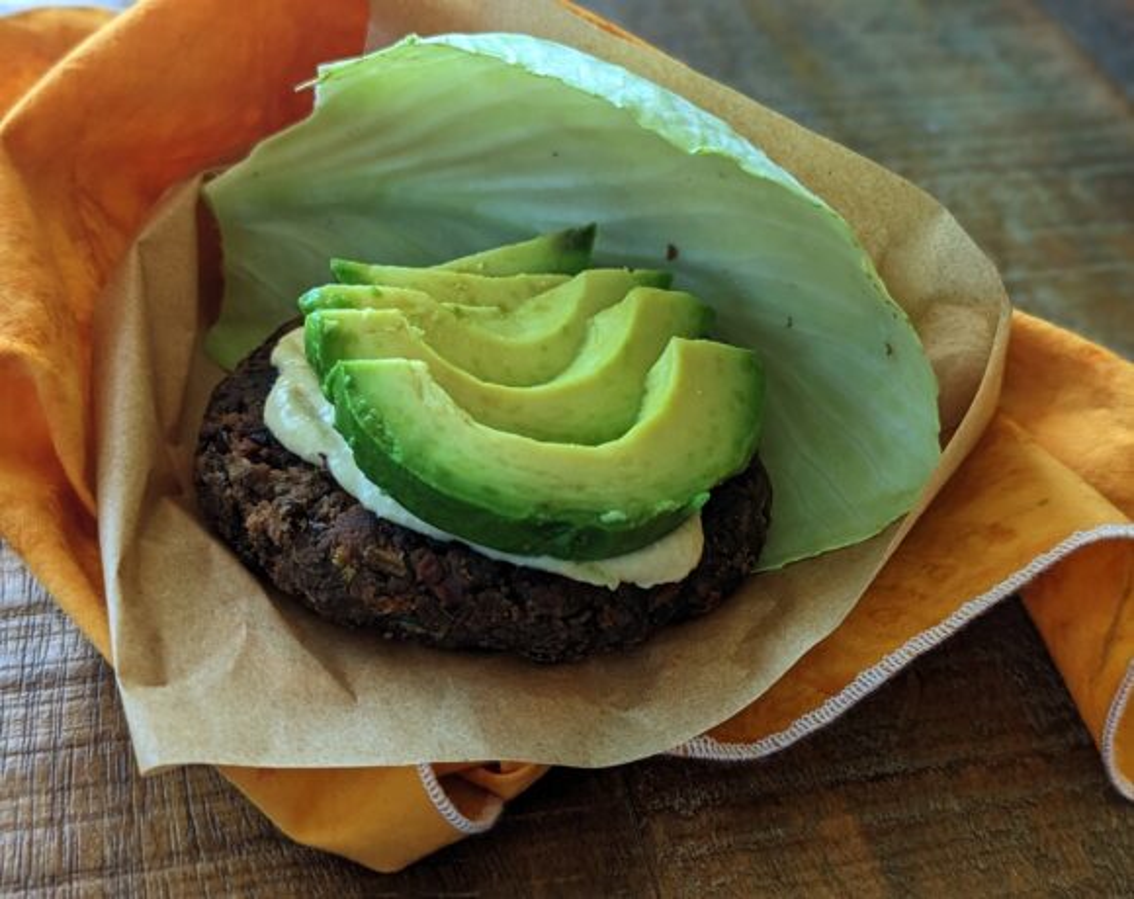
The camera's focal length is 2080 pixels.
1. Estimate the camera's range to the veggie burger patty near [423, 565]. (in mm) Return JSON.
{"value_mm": 351}
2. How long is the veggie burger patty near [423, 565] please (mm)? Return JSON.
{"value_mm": 90}
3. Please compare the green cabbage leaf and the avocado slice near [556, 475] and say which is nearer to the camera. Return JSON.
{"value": "avocado slice"}
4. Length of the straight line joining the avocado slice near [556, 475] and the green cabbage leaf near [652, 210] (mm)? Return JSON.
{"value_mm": 79}
